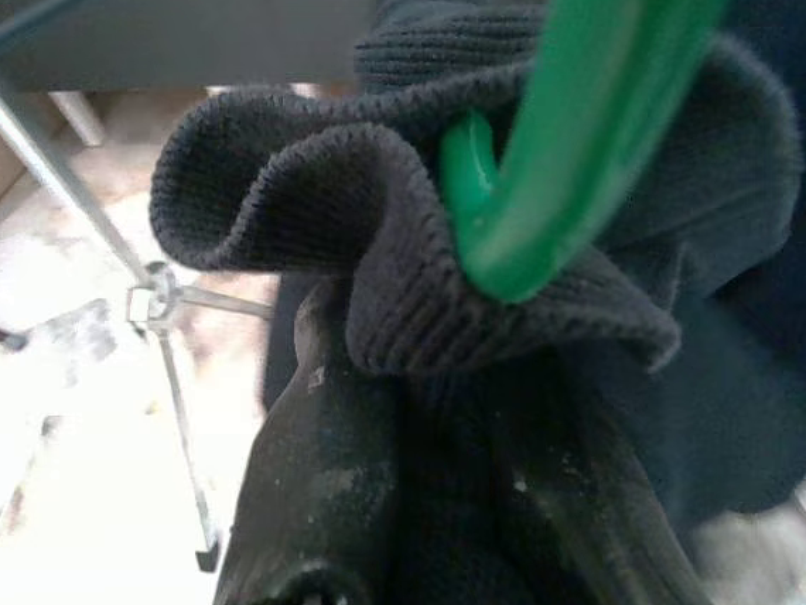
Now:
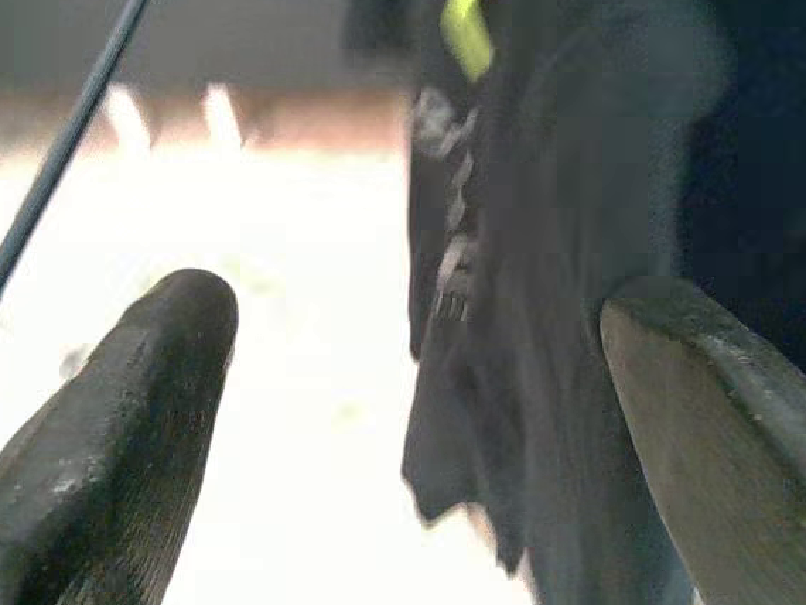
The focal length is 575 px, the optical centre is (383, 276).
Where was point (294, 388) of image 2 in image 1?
hidden
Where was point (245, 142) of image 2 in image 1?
hidden
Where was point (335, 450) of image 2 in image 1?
hidden
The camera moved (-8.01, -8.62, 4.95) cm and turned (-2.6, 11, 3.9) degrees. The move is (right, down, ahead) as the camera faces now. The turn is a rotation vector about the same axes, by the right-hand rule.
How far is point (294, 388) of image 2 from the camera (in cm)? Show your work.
Same point in image 1: hidden, so can't triangulate
Estimated depth ~ 81.8 cm
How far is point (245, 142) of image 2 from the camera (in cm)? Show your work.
Same point in image 1: hidden, so can't triangulate
Estimated depth ~ 112.5 cm
